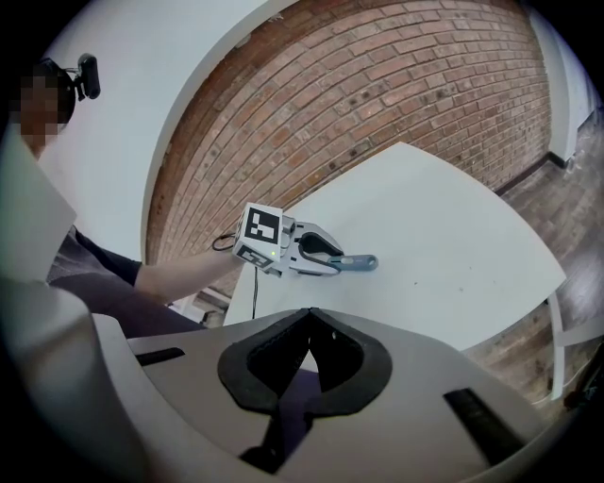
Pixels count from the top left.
1. Give me the depth of the spot at pixel (231, 127). Measure in millimeters. Roughly is fine. Number only.
465
2. Say which is more distant from the camera: the spot at pixel (413, 299) or the spot at pixel (371, 263).
spot at pixel (371, 263)
3. how far away is the spot at pixel (413, 299) from the spot at pixel (294, 169)
Measure in millimeters. Roughly is fine. Number only.
632
4. In terms of distance from the camera, does the spot at pixel (358, 203) exceed the spot at pixel (294, 169)? (Y/N)
N.
5. does the camera sit more than 800 millimetres from the spot at pixel (310, 208)
(Y/N)
N.
6. distance camera the spot at pixel (356, 254)
Measure in millimeters. Roughly is fine. Number only.
275
7. From the spot at pixel (231, 127), how far is the spot at pixel (356, 254), in millimeters? Roughly is fine. Number only.
681
8. Report the point-to-point distance between the spot at pixel (371, 263) and the spot at pixel (358, 203). Measure in millimeters. Roughly is fine. Number only.
195
